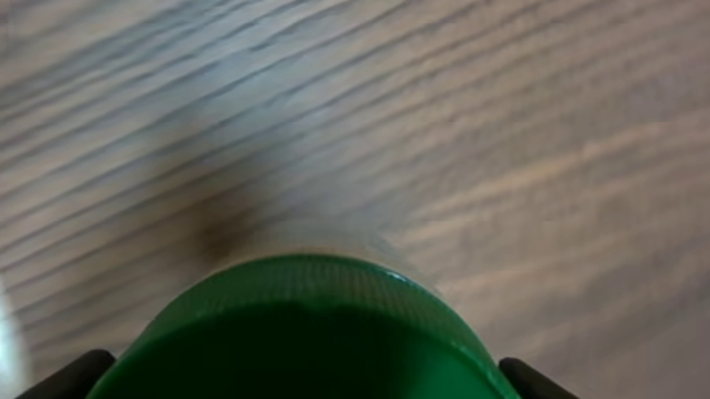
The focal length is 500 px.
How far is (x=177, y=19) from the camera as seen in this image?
0.165 metres

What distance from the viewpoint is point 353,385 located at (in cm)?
6.4

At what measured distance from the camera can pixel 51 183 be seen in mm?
158

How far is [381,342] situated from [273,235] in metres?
0.120

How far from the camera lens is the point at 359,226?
0.188 metres

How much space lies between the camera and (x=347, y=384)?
0.208 ft

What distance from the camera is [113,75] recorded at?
16.1cm

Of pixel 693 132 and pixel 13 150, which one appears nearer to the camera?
pixel 13 150

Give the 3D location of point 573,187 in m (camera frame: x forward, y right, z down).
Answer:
(0.211, 0.087, -0.005)

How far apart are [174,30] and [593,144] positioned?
0.167 meters

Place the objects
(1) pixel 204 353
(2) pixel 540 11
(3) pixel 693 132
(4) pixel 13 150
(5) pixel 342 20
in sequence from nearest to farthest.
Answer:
1. (1) pixel 204 353
2. (4) pixel 13 150
3. (5) pixel 342 20
4. (2) pixel 540 11
5. (3) pixel 693 132

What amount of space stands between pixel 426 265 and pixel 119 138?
0.395ft

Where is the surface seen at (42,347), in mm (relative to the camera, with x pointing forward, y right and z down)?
(161, -107, 51)

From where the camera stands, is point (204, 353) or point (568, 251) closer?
point (204, 353)

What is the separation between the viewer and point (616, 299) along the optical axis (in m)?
0.221

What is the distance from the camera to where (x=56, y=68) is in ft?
0.510

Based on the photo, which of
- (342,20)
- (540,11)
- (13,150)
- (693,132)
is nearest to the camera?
(13,150)

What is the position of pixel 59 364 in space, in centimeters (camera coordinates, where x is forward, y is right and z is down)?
(16.3, -10.2, 5.7)

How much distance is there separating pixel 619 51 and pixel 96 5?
0.649ft

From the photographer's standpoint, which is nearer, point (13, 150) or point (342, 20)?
point (13, 150)

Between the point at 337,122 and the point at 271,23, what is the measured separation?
4.2 centimetres

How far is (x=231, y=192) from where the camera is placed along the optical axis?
17.4 cm
